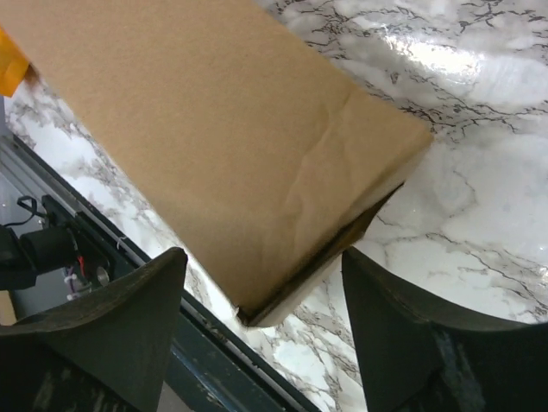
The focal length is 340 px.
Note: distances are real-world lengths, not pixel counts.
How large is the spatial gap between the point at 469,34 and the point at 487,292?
14.8 cm

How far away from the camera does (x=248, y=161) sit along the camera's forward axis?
6.19 inches

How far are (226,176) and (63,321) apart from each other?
0.097m

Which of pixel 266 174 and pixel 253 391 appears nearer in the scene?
pixel 266 174

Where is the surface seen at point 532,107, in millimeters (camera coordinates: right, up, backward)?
(133, 51, -172)

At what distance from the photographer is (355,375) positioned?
0.272 m

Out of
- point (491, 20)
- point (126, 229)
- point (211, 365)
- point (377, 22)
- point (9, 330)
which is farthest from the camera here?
point (126, 229)

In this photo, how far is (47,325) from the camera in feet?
0.223

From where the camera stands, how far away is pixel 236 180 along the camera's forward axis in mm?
156

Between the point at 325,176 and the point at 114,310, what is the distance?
0.326 feet

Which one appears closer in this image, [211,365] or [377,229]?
[377,229]

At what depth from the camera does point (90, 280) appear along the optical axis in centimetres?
50.9

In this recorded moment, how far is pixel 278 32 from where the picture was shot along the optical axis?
0.175 metres

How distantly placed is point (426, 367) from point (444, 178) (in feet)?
0.536

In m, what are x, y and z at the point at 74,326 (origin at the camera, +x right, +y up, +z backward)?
(-0.040, -0.024, -0.068)

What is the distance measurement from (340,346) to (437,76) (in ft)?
0.687

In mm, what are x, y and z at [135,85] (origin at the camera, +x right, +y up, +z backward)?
(-73, 63, -178)

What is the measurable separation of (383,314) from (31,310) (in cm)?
84.3

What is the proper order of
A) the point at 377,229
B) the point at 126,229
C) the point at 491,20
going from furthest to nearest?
the point at 126,229 > the point at 377,229 > the point at 491,20

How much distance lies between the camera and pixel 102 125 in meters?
0.174

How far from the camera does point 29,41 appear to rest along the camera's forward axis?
7.79 inches

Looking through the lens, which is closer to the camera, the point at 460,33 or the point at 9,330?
the point at 9,330

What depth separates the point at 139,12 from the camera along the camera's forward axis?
0.192m
